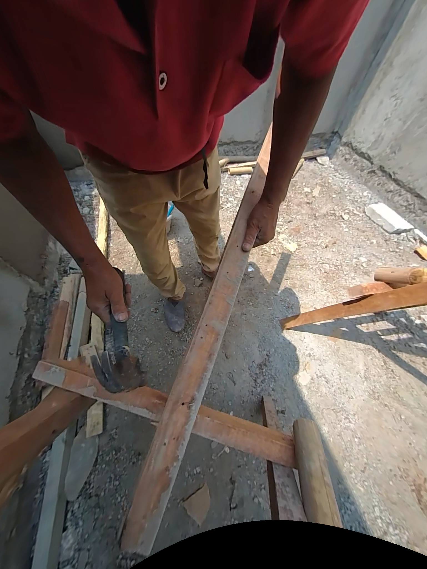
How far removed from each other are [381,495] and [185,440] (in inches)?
38.41

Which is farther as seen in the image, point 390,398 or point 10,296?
point 390,398

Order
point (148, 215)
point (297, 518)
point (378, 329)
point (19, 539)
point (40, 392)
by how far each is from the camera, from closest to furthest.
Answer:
1. point (297, 518)
2. point (148, 215)
3. point (19, 539)
4. point (40, 392)
5. point (378, 329)

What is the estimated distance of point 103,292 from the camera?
353mm

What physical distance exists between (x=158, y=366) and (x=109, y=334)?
0.329 m

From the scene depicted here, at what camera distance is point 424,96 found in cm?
158.9

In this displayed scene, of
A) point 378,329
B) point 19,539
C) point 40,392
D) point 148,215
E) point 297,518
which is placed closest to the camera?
point 297,518

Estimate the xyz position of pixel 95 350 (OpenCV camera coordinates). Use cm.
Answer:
(-57.2, 32.3, 91.8)

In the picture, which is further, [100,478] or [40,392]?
[40,392]

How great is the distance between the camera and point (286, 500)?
296 mm

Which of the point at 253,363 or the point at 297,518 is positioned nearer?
the point at 297,518

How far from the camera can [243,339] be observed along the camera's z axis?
3.309ft

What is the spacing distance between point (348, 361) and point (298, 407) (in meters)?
0.382

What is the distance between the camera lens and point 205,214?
724 millimetres

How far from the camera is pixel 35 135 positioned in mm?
303

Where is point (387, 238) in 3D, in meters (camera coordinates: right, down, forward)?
(1.455, -0.382, 1.581)

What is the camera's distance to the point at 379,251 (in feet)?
4.991

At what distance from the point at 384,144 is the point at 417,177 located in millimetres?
484

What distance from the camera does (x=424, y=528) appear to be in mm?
708

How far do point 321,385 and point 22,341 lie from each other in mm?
1397

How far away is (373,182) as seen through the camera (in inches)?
78.28

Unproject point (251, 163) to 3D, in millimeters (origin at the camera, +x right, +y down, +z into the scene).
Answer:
(400, -1282, 1996)

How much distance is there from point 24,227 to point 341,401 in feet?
6.098
